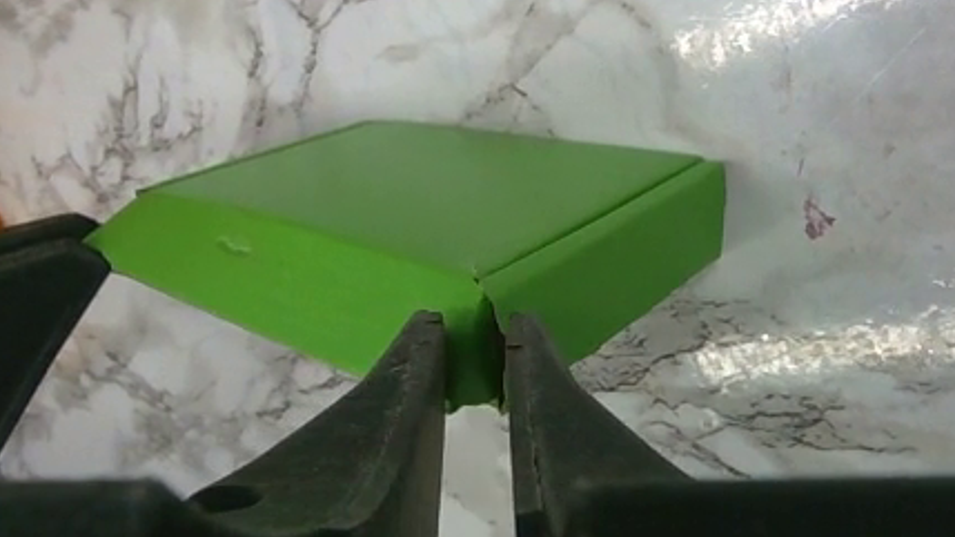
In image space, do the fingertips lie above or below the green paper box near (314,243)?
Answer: Below.
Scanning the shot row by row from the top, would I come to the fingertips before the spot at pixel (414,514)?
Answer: Yes.
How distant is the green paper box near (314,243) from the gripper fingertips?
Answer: 4.8 centimetres.
